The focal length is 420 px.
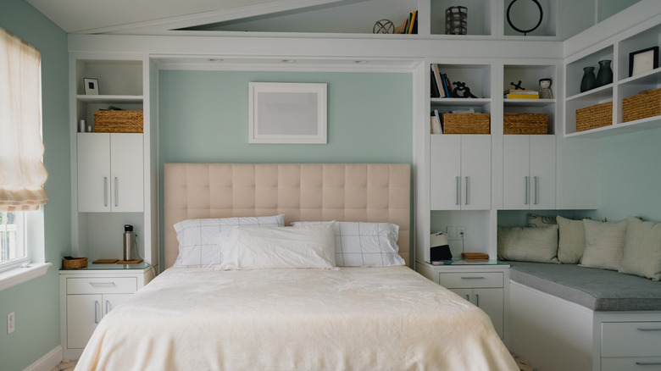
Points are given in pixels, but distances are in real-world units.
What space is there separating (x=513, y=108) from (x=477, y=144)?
0.65 metres

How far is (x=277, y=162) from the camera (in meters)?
3.76

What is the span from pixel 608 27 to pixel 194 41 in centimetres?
318

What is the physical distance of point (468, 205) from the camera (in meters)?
3.61

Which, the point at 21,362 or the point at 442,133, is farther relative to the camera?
the point at 442,133

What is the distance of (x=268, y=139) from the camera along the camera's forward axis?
12.2ft

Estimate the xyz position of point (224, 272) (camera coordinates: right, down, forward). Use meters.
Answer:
(-0.77, 0.63, 3.06)

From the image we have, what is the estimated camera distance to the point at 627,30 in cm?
297

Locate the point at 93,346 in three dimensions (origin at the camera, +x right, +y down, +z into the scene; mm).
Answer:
(-1134, 773, 2014)

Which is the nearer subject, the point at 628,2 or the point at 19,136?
the point at 19,136

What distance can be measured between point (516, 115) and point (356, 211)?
5.29ft

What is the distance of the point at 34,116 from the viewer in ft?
9.19

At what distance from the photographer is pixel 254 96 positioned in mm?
3709

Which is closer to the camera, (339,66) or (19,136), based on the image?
(19,136)

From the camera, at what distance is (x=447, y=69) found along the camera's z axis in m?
3.84

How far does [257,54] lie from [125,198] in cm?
159

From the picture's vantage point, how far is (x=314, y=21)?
3.79 metres

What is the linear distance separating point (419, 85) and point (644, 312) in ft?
7.56

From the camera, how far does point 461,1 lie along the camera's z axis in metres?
3.84

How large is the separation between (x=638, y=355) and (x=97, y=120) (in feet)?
13.7

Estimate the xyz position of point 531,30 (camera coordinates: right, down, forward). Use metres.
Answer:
(1.79, -1.37, 3.74)
